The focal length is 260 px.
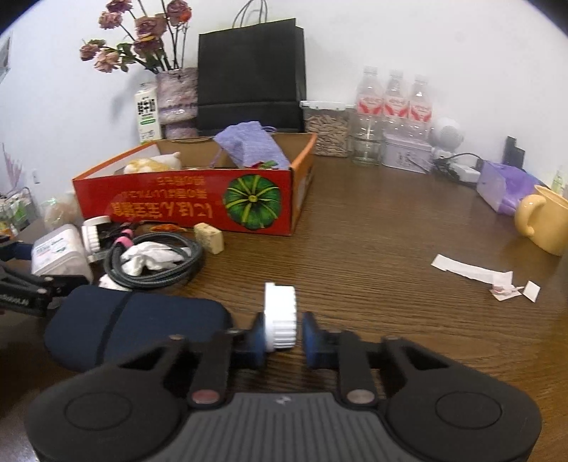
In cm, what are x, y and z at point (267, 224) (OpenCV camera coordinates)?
(-1.7, -3.3, 26.4)

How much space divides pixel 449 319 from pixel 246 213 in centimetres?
21.0

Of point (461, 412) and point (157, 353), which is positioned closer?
point (461, 412)

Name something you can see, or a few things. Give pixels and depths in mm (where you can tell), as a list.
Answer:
- worktop [390,220]: 305 mm
- yellow mug [543,220]
- black paper bag [250,76]: 491 mm

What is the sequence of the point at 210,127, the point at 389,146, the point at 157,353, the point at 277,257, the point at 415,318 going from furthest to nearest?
1. the point at 210,127
2. the point at 389,146
3. the point at 277,257
4. the point at 415,318
5. the point at 157,353

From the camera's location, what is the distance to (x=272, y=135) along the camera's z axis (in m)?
0.42

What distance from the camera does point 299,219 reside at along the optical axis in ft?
1.00

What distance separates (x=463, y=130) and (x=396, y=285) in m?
0.59

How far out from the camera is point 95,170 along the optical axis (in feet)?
1.07

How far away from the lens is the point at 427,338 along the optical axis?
0.529 ft

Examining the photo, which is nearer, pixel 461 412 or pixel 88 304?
pixel 461 412

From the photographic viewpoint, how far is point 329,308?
0.19 metres

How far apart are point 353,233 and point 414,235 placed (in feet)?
0.24

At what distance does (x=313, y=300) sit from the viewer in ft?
0.65

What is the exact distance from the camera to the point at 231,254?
24.8 centimetres

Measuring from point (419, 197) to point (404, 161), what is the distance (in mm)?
164

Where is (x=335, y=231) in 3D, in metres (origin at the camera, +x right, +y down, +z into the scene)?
(0.055, -0.027, 0.281)

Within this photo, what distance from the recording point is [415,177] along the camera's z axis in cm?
45.7
